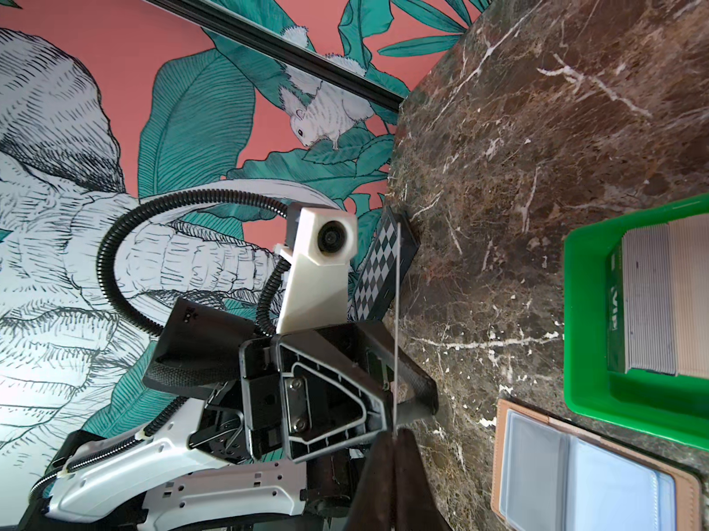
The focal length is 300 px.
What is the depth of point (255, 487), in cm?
39.8
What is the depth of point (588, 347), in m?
0.23
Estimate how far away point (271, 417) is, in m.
0.17
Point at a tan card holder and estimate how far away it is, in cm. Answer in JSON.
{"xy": [502, 459], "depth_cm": 30.4}
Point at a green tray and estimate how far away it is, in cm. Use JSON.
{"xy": [576, 322], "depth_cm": 23.0}
